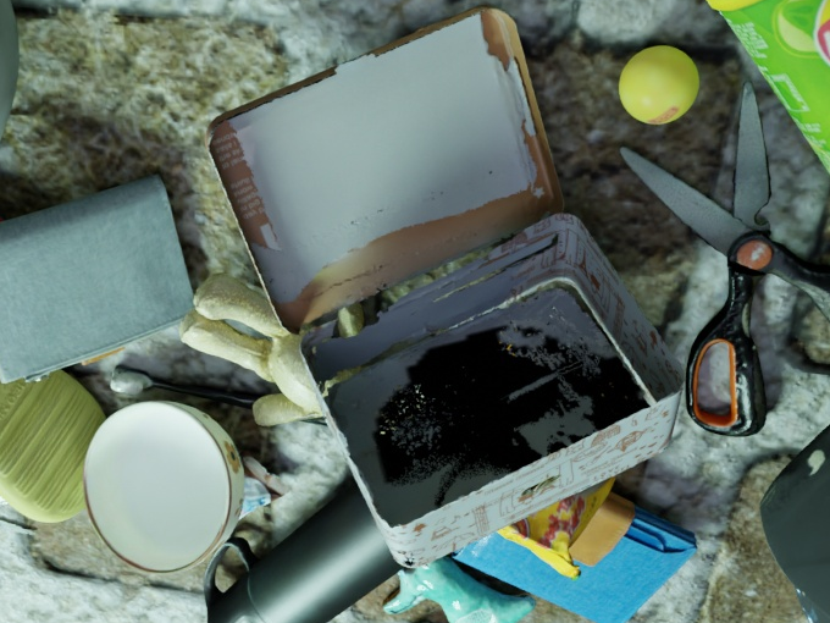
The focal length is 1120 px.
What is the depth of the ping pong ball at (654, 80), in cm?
59.1
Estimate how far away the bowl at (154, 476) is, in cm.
75.2
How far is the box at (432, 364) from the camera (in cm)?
61.6
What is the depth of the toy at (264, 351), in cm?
69.8
